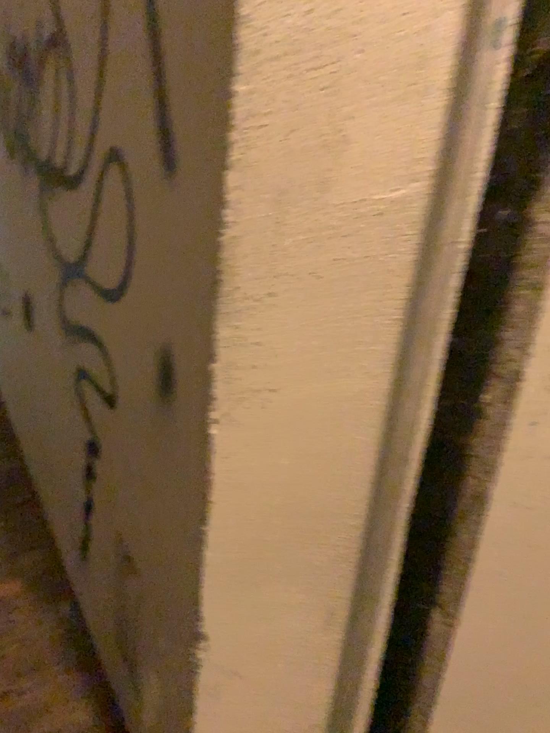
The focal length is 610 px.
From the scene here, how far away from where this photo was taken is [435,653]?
1041mm

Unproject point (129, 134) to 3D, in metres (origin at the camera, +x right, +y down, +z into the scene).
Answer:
(-0.24, -0.37, 1.01)

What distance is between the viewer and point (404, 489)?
83 centimetres

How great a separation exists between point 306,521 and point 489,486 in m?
0.30

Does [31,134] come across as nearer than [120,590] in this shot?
No

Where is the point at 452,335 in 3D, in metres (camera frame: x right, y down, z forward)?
(0.23, -0.03, 0.80)

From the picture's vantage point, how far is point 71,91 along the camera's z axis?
4.67ft

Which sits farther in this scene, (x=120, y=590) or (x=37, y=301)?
(x=37, y=301)

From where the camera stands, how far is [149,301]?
3.09ft

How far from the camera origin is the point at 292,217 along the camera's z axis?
670 mm

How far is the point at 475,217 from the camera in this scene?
0.69 meters

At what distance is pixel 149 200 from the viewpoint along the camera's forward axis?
891mm

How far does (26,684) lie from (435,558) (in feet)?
3.34

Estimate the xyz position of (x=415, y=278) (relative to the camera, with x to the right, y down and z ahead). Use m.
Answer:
(0.18, -0.10, 0.76)

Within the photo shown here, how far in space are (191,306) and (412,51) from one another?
397 mm

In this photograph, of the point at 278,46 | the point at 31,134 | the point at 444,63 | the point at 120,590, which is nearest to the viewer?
the point at 278,46

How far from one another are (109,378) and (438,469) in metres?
0.66

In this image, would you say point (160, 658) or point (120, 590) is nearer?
point (160, 658)

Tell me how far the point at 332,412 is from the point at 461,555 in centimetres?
39

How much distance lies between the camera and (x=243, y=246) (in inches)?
27.0

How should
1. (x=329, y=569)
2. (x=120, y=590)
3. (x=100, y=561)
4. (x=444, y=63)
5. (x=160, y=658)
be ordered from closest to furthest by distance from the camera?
(x=444, y=63), (x=329, y=569), (x=160, y=658), (x=120, y=590), (x=100, y=561)

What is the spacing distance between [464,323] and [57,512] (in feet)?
5.42

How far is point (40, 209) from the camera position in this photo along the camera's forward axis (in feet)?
5.68
